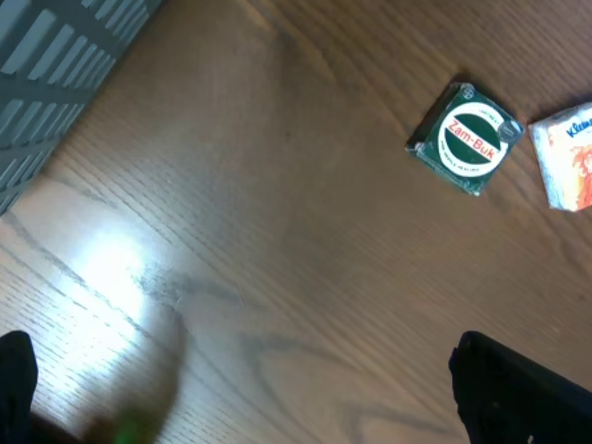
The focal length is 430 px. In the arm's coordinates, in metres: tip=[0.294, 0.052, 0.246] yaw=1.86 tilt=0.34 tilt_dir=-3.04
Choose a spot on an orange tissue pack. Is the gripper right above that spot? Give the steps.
Orange tissue pack: at (575, 137)
Spot straight below the gripper: (217, 208)
Error right in the image: about 0.267 m
Error up in the image: about 0.059 m
Image right, in the arm's axes = (cos(yaw), sin(yaw)) = (cos(1.86), sin(1.86)) = (-0.285, 0.958)
Image up, in the arm's axes = (-sin(yaw), cos(yaw)) = (-0.958, -0.285)
Move = error right * image right + error up * image up = 0.267 * (-0.285, 0.958) + 0.059 * (-0.958, -0.285) = (-0.133, 0.239) m
New position = tip + move = (0.294, 0.052) + (-0.133, 0.239) = (0.161, 0.291) m
Distance to move = sqrt((-0.133)^2 + 0.239^2) = 0.274 m
Lined up (within 0.02 m)? 0.274 >= 0.02, so no
